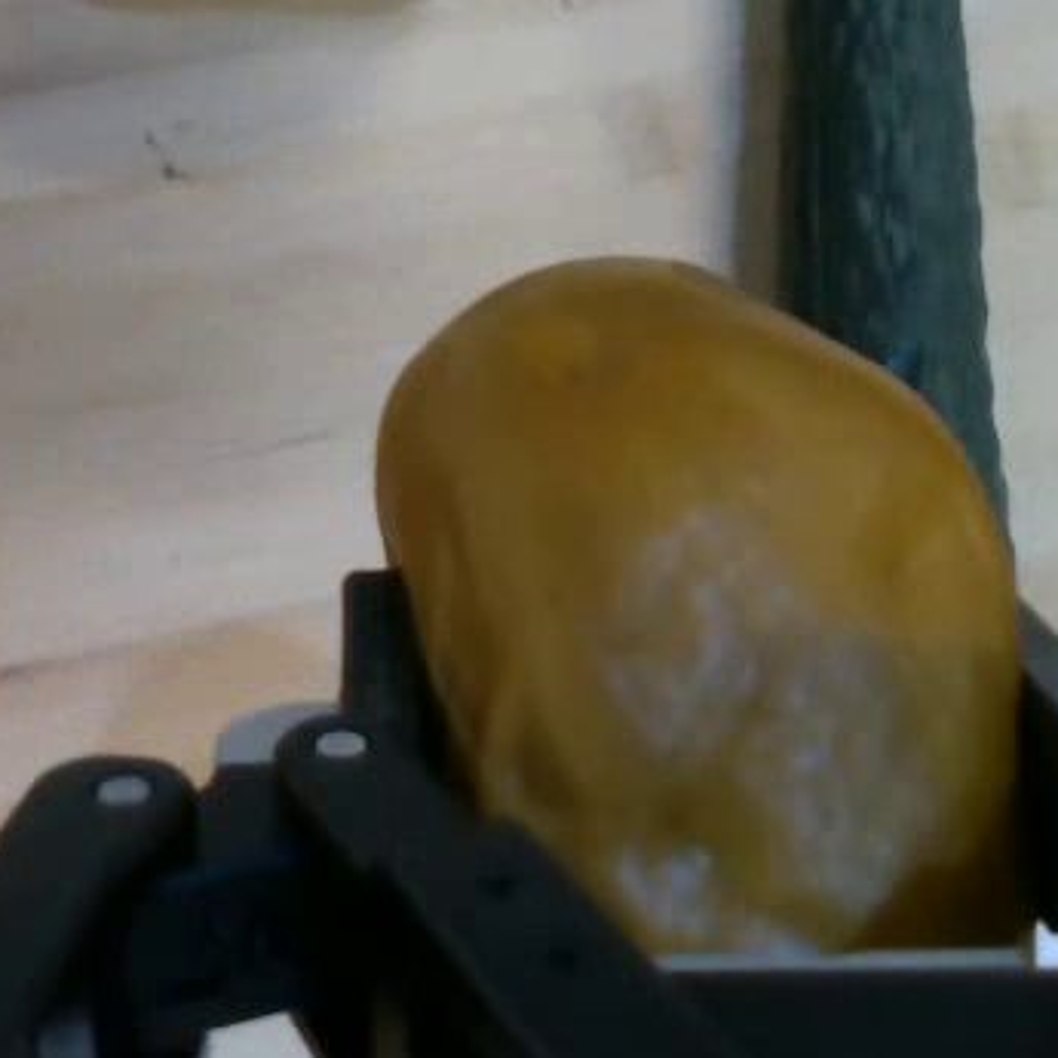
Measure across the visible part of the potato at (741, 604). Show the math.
Actual span ≈ 5.0 cm
Edges: (411, 618), (1015, 593)
Span in the image = sqrt((1015 - 411)^2 + (618 - 593)^2) = 605 px
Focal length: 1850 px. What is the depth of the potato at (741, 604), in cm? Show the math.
Depth = focal length * actual span / span in the image = 1850 * 5.0 / 605 = 15.3 cm
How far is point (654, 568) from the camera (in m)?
0.147
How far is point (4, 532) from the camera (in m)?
0.367
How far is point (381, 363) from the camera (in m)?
0.382
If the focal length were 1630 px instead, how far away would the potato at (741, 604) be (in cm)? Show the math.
Depth = focal length * actual span / span in the image = 1630 * 5.0 / 605 = 13.5 cm
